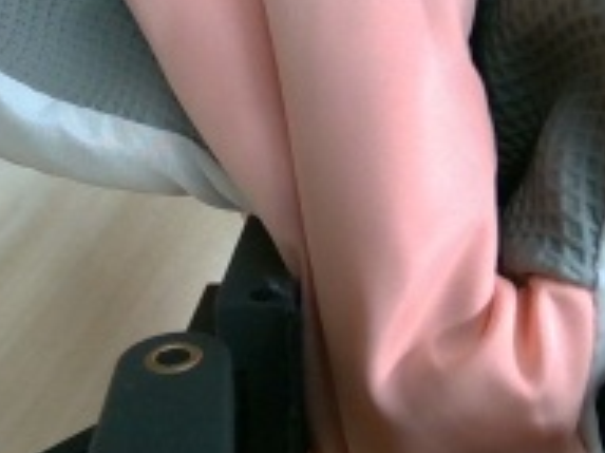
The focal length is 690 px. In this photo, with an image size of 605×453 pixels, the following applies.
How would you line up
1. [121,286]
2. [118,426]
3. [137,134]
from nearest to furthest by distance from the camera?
[118,426] < [137,134] < [121,286]

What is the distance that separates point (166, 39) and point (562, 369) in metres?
0.057

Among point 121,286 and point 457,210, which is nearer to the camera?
point 457,210

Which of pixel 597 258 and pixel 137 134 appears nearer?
pixel 597 258

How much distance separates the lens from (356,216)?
2.79 inches

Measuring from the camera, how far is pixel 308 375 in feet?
0.272

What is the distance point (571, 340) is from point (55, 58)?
0.232ft

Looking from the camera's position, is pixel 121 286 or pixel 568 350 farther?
pixel 121 286

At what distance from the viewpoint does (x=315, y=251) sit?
3.01 inches

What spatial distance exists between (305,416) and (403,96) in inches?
1.61

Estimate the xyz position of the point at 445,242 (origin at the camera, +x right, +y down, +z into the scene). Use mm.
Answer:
(15, 2, 69)

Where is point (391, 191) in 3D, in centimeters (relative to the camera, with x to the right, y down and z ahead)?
(0.9, -0.4, 6.9)

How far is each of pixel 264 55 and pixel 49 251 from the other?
0.451 feet

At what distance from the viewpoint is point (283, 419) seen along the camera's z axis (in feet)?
0.266

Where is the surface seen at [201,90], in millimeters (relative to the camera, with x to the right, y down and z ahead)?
(-12, -16, 81)

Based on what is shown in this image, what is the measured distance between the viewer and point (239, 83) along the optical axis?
7.9 centimetres

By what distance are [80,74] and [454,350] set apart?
5.7 cm

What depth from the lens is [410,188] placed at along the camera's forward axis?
0.069 meters

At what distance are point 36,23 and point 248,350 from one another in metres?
0.050

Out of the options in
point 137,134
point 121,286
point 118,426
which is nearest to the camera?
point 118,426

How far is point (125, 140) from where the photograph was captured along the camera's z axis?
90 millimetres

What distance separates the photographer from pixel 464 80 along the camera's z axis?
70mm

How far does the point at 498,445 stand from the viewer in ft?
0.235
